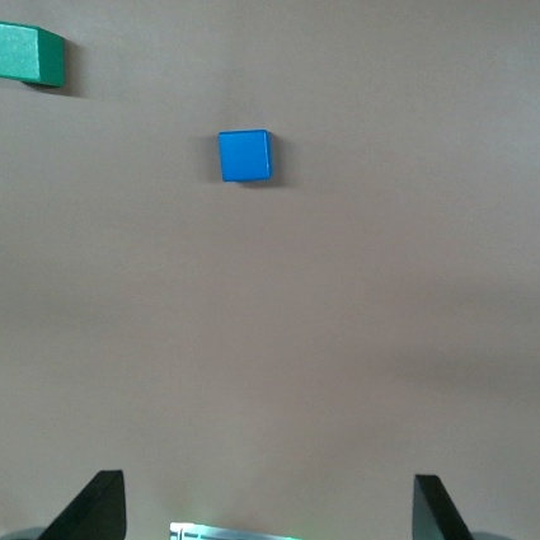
depth of the blue block at 245,153
(in m)
=> about 0.506 meters
Right or left: which way to slide the gripper toward the blue block at 245,153?
=> left
